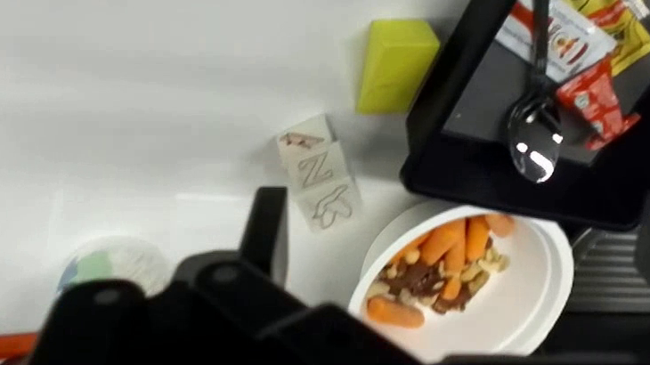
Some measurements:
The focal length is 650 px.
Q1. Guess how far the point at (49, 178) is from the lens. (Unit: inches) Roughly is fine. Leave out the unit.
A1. 14

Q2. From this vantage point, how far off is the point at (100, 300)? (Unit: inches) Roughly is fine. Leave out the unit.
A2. 4

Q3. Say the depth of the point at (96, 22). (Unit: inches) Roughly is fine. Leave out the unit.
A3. 12

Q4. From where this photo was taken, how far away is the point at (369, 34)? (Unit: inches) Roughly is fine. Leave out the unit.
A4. 13

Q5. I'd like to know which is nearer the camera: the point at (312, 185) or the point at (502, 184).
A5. point at (312, 185)

